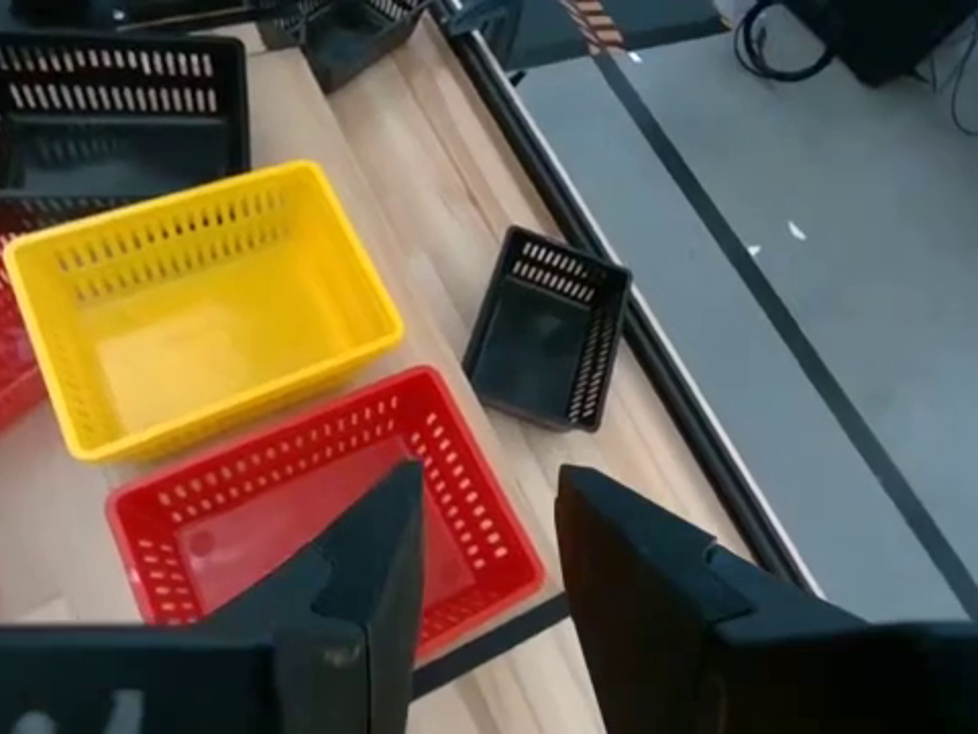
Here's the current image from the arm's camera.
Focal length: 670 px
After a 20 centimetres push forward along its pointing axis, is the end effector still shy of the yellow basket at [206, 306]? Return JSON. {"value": true}
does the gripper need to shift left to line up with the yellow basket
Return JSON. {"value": true}
